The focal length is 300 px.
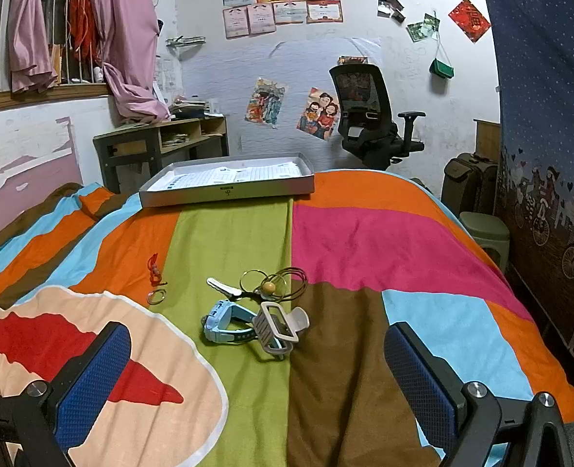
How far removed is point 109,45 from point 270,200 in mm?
1559

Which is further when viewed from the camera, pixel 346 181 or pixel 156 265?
pixel 346 181

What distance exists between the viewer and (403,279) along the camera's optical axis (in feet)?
1.397

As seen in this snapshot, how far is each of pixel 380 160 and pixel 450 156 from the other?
0.971 metres

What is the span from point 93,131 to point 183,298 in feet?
4.414

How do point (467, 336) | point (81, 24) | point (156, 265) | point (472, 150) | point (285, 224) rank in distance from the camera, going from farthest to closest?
point (472, 150) → point (81, 24) → point (285, 224) → point (156, 265) → point (467, 336)

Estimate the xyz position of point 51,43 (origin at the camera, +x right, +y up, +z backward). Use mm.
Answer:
(-1071, 918, -852)

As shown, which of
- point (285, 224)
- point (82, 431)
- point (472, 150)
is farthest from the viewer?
point (472, 150)

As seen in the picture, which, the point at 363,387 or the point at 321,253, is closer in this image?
the point at 363,387

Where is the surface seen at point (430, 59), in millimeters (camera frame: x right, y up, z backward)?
(1192, 1383, -1900)

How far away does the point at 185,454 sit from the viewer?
200 mm

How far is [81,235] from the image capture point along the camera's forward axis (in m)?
0.792

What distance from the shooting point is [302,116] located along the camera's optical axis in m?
2.245

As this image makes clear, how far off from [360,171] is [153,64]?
1601 mm

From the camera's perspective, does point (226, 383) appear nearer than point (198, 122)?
Yes

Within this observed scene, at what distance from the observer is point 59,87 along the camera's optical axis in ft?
3.099

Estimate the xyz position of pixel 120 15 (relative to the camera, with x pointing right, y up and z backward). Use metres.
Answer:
(-0.883, 1.229, -1.133)

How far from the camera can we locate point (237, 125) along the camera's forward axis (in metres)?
2.321

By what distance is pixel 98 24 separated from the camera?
109.1 cm

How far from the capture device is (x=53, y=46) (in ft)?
2.712

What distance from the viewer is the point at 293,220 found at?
0.515 m

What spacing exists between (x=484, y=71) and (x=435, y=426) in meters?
2.819

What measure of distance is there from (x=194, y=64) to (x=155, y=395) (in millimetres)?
2531
